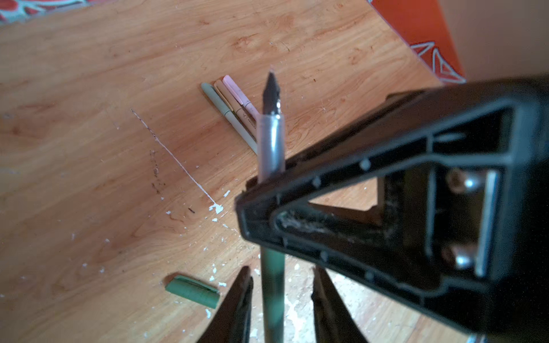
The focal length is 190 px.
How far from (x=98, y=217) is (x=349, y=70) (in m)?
0.45

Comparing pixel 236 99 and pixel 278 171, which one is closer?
pixel 278 171

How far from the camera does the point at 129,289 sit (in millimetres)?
205

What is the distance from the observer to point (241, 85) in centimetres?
31.8

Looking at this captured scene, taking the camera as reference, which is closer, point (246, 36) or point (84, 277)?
point (84, 277)

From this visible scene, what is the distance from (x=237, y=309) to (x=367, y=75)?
1.452 ft

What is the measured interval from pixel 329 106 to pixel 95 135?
34.6 cm

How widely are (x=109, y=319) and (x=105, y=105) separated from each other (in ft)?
0.78

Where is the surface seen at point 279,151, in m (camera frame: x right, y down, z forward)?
(0.000, -0.005, 0.072)

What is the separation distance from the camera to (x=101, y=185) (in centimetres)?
22.9

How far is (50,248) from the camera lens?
201 millimetres

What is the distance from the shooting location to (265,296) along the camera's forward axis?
0.09 meters

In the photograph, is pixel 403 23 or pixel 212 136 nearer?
pixel 212 136

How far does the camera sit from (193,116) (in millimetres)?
282

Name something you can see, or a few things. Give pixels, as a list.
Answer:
- dark green pen (270, 139)

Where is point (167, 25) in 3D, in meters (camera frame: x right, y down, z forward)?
(-0.187, -0.219, 0.322)

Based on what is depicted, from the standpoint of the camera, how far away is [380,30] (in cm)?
45.9

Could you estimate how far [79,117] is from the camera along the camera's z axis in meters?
0.25
